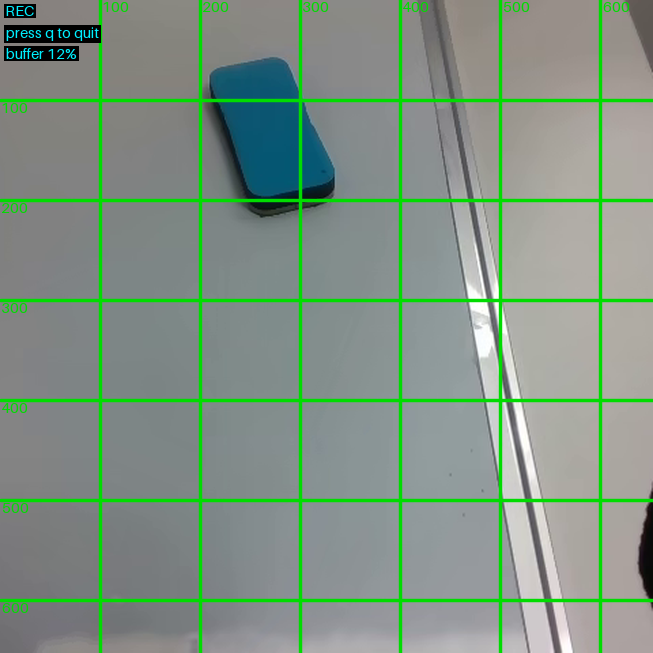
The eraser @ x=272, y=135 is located 39.9 cm from the end effector's fingertips.
